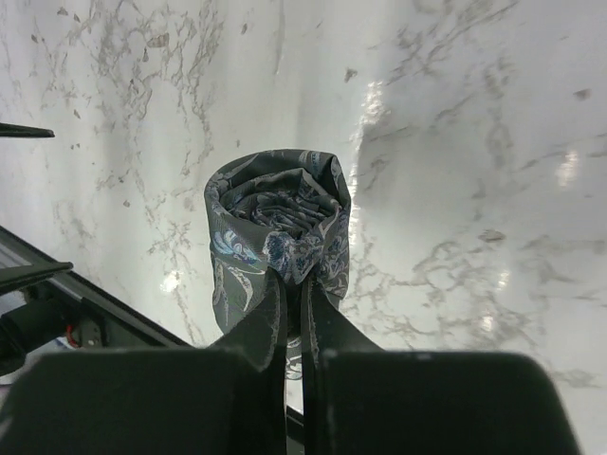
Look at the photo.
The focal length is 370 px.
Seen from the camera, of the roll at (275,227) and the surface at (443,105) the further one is the surface at (443,105).
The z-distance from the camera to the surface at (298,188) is 17.1 cm.
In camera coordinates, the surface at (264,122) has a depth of 26.7 cm.
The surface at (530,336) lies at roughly 22.1 cm from the camera.
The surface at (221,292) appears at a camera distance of 16.6 cm.
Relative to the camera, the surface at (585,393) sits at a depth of 21.6 cm.
